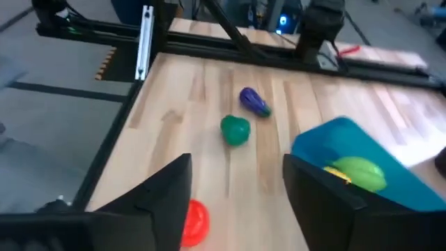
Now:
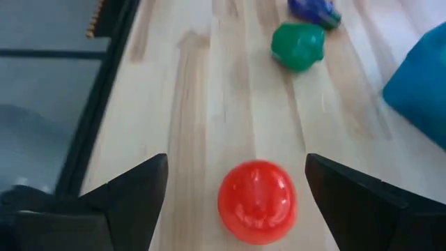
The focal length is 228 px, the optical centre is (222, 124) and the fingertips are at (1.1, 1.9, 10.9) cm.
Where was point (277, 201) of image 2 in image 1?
[196, 223]
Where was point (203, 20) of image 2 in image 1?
[181, 103]
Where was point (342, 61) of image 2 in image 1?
[266, 140]
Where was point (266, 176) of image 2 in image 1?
[193, 210]
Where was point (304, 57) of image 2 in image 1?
[236, 139]
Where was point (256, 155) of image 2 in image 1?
[197, 198]
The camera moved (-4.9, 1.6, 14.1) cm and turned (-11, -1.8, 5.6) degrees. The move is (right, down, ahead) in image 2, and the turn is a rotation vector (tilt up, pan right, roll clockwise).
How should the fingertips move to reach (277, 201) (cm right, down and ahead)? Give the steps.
Match in image 1: (196, 223)
Lens distortion: small
Corrected for the turn = (196, 223) rotated by (11, 1.8, -5.6) degrees = (212, 176)
Shift in x = 212 - 277 = -65 px
Pixels from centre = 212 - 222 = -10 px
Depth = (focal length × move right - pixels from centre × move ahead) / shift = (228 × (-4.9) - (-10) × 14.1) / (-65) = (-1117.2 - (-141)) / (-65) = -976.2 / (-65) = 15.0 cm
Right of the camera = (x - centre x) × depth / focal length = (277 - 222) × 15.0 / 228 = 3.6 cm
Down from the camera = (y - centre y) × depth / focal length = (201 - 124) × 15.0 / 228 = 5.1 cm
Offset = (right, down, depth) - fingertips = (3.6, 5.1, 15.0) - (1.1, 1.9, 10.9) = (2.5, 3.2, 4.1) cm
Would the fingertips close on that exact spot? no
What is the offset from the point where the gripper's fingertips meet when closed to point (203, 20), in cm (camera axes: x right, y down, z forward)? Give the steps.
Match in image 1: (181, 103)
Lens distortion: small
Corrected for the turn = (181, 103) rotated by (11, 1.8, -5.6) degrees = (183, 62)
Shift in y = 62 - 20 = 42 px
Pixels from centre = 62 - 124 = -62 px
Depth = (focal length × move down - pixels from centre × move ahead) / shift = (228 × 1.6 - (-62) × 14.1) / 42 = (364.8 - (-874.2)) / 42 = 1239 / 42 = 29.5 cm
Right of the camera = (x - centre x) × depth / focal length = (203 - 222) × 29.5 / 228 = -2.5 cm
Down from the camera = (y - centre y) × depth / focal length = (20 - 124) × 29.5 / 228 = -13.5 cm
Offset = (right, down, depth) - fingertips = (-2.5, -13.5, 29.5) - (1.1, 1.9, 10.9) = (-3.6, -15.4, 18.6) cm
Would the fingertips close on that exact spot? no
